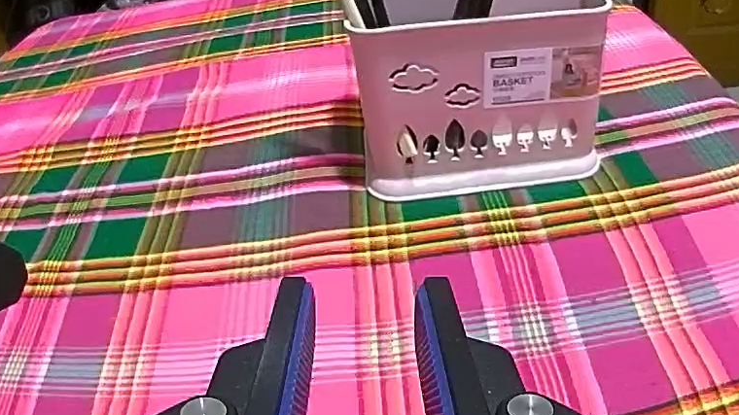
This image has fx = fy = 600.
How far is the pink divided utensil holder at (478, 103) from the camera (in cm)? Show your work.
Physical size ≈ 13.8 cm
Opposite edges: (356, 69), (604, 43)
Apparent size = √((604 − 356)² + (69 − 43)²) = 249 px
Distance from the camera = focal length × physical size ÷ apparent size = 600 × 13.8 ÷ 249 = 33.3 cm
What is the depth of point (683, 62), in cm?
44.7
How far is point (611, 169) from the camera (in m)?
0.35
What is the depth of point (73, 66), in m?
0.61
